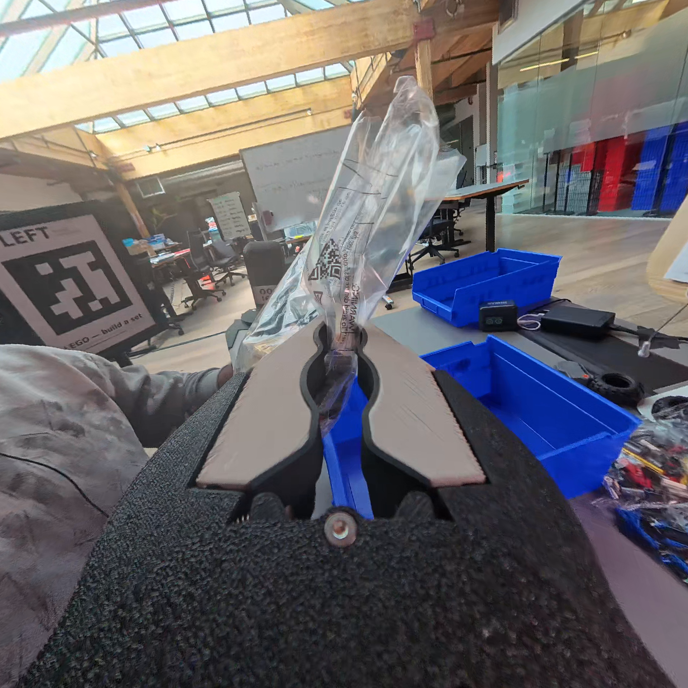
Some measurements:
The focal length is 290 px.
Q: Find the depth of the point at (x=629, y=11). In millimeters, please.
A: 3056 millimeters
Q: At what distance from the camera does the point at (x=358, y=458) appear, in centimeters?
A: 42.0 centimeters
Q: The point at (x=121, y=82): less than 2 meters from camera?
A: no
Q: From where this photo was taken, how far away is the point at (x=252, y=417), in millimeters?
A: 79 millimeters
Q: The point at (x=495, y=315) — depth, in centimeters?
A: 62.3 centimeters
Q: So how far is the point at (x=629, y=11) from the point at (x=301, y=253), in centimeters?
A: 542.0 centimeters
